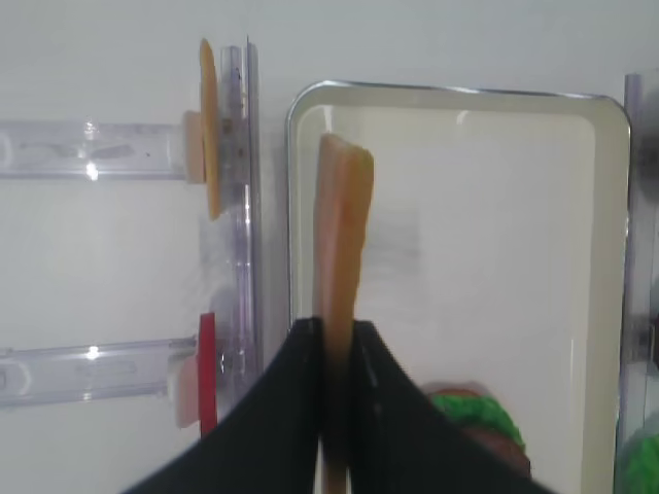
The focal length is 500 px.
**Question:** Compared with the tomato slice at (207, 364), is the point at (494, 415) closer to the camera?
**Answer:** No.

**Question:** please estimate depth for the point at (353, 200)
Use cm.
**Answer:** 9.2 centimetres.

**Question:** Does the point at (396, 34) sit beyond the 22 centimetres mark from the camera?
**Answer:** Yes.

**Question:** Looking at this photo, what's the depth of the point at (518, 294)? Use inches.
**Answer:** 15.1 inches.

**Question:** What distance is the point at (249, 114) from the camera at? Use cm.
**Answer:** 32.5 centimetres.

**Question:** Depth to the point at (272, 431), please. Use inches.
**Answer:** 2.9 inches.

